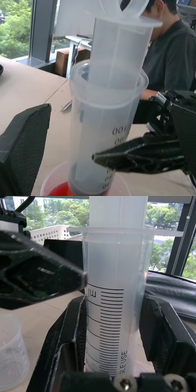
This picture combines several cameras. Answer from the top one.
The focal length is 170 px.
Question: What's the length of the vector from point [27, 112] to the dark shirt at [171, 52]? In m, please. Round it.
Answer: About 0.84 meters, straight-line.

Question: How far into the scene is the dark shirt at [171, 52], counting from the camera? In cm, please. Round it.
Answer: Maybe 80 centimeters.

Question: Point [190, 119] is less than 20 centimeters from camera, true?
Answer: yes

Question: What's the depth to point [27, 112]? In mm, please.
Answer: Estimated at 79 millimeters.

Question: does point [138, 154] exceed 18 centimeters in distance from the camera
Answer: no

